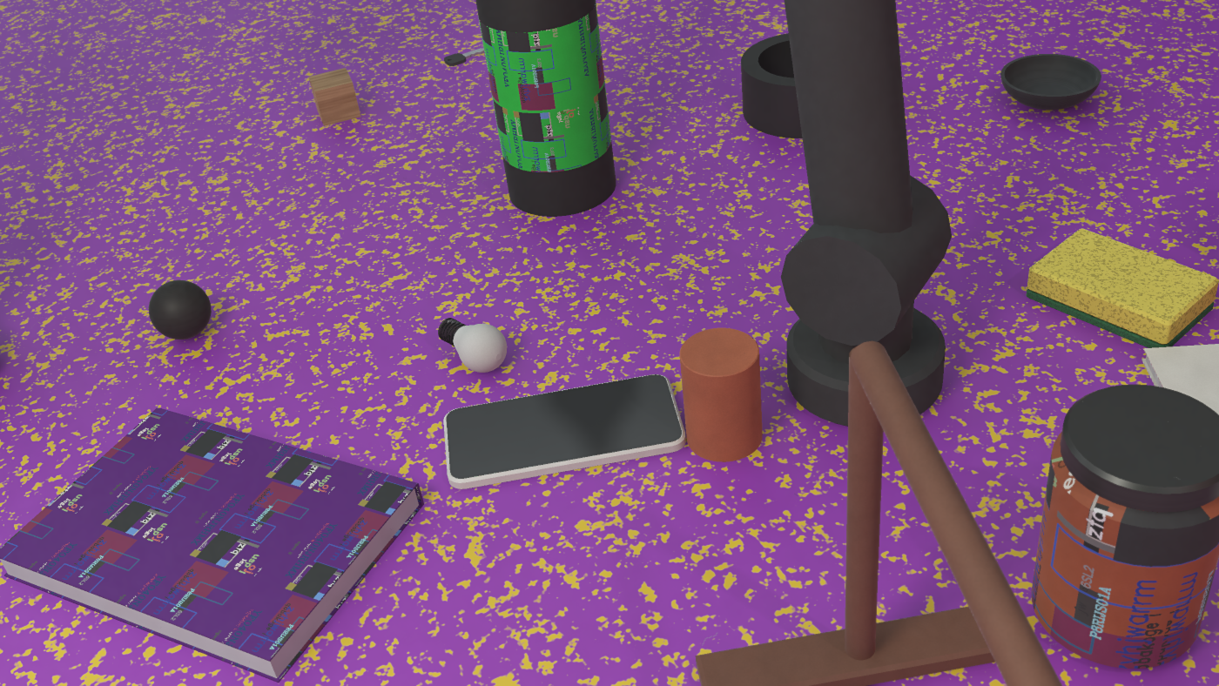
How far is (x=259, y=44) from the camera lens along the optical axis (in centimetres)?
134.4

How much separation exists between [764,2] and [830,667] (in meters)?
0.845

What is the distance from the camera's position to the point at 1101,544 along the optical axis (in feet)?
1.885

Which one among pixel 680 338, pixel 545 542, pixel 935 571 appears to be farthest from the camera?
pixel 680 338

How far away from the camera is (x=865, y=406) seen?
0.528m

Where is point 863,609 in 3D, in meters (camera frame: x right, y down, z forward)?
(0.120, 0.126, 0.603)

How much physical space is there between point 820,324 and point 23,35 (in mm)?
1091

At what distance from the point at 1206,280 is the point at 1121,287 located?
53mm

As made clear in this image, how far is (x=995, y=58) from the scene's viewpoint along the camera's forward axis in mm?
1148

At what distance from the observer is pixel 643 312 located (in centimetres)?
89.4

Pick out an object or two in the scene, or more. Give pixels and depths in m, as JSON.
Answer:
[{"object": "bowl", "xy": [1050, 80], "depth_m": 1.094}, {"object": "jar", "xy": [1129, 526], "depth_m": 0.560}]

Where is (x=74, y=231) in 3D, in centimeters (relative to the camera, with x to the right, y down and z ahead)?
(-44.7, -9.3, 106.8)

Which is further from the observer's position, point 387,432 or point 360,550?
point 387,432

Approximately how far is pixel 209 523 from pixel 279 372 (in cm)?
16.4

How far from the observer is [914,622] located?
2.103 feet

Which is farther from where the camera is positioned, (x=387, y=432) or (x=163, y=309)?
(x=163, y=309)

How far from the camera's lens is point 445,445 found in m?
0.793

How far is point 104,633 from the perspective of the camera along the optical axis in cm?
70.6
